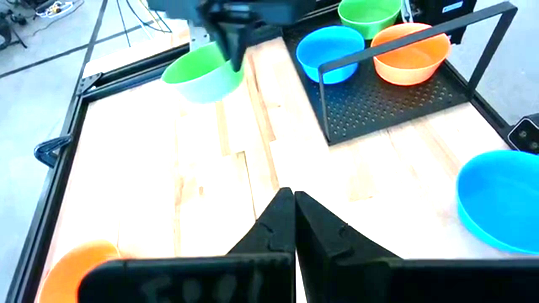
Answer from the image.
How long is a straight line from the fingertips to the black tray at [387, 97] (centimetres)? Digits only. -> 41.1
